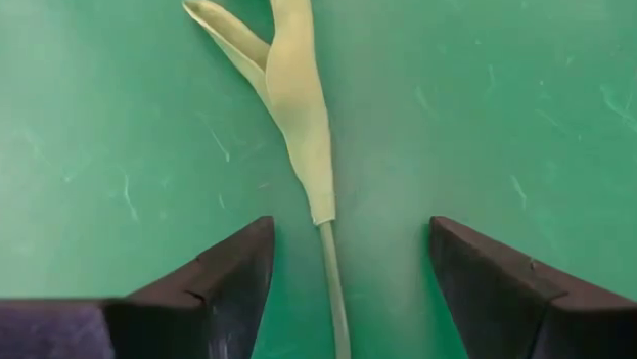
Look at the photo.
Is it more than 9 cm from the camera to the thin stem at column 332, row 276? yes
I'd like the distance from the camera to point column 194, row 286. approx. 6.2 cm
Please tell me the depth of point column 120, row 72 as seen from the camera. approx. 14.2 cm
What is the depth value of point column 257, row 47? approx. 13.9 cm
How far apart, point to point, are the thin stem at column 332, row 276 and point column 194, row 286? approx. 5.6 cm
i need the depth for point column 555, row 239 approx. 10.9 cm
